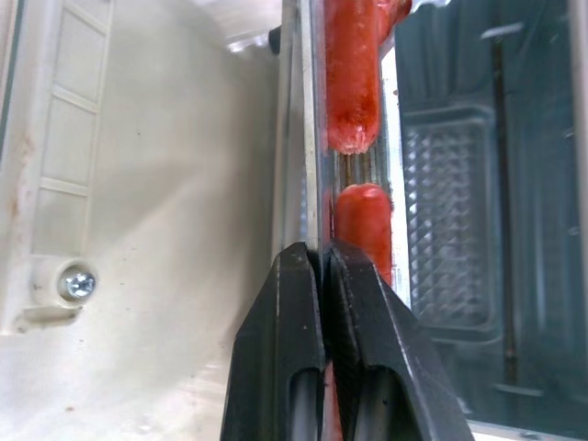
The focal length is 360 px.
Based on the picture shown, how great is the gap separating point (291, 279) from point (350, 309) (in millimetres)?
13

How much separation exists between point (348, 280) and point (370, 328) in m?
0.012

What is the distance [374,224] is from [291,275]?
3.3cm

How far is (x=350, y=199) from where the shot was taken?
100mm

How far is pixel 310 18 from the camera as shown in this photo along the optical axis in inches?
4.03

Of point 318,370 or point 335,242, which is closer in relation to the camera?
point 318,370

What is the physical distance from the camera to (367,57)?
0.338 ft

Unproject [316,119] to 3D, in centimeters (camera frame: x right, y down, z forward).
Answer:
(0.7, -2.7, 9.8)

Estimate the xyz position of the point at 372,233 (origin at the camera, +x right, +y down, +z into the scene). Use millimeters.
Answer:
(22, 4, 96)

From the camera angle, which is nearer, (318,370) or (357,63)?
(318,370)

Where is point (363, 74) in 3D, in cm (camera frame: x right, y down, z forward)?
(2.1, -4.1, 10.2)

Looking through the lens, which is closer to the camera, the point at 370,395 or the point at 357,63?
the point at 370,395

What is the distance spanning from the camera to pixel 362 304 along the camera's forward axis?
0.213 feet

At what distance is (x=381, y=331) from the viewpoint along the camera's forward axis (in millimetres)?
60

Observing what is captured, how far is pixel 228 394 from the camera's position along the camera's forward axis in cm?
5.6

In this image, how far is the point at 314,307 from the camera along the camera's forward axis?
0.065m

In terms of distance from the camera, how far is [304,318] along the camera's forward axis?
2.47 inches

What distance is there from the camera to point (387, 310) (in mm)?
64
